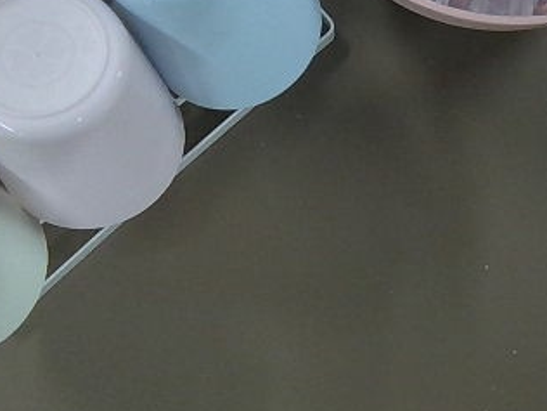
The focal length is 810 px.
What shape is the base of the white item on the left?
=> Round
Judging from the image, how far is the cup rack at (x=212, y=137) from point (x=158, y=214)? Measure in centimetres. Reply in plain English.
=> Point (x=158, y=214) lies at a distance from the cup rack at (x=212, y=137) of about 4.7 cm.
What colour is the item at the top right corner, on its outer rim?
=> Pale pink
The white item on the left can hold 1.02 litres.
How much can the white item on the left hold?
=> The white item on the left can hold 1.02 litres.
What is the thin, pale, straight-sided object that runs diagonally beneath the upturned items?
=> A wire rack
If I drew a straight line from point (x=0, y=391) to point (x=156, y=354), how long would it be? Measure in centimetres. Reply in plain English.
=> Point (x=0, y=391) and point (x=156, y=354) are 7.9 cm apart.
